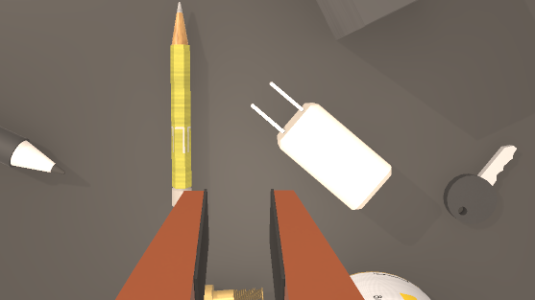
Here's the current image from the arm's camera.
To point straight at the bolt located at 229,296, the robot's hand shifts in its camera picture down.
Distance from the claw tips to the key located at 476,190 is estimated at 0.14 metres.
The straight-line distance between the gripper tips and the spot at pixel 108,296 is 0.13 metres.
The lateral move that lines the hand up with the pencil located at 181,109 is 0.03 metres to the left.
